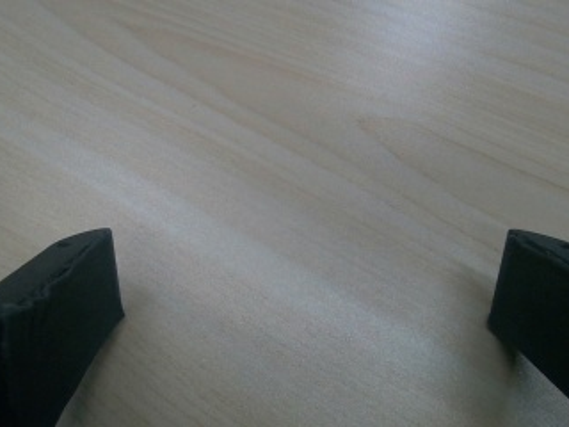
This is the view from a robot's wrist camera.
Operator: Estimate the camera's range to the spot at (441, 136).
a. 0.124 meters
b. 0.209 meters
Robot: a
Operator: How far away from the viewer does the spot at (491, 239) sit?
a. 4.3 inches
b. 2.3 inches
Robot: a
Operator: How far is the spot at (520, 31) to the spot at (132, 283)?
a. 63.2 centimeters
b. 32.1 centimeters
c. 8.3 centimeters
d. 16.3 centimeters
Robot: d
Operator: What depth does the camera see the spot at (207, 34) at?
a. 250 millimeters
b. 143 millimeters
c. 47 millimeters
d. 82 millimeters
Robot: b
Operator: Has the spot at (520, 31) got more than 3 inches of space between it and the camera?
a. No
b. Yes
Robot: b
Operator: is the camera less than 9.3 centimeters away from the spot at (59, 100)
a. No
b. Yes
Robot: a
